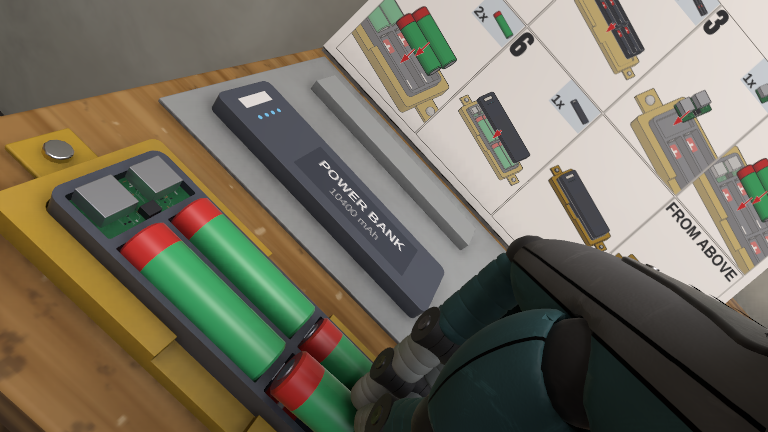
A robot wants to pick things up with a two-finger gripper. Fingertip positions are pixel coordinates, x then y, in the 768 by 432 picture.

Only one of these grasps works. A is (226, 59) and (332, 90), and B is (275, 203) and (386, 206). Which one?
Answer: B

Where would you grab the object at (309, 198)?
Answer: [[281, 215], [367, 180]]

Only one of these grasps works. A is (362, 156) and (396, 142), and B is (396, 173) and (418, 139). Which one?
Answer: A

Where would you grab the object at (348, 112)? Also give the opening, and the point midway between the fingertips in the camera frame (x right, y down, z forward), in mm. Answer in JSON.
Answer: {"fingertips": [[371, 172], [408, 150]], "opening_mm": 67, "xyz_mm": [6, -43, 321]}

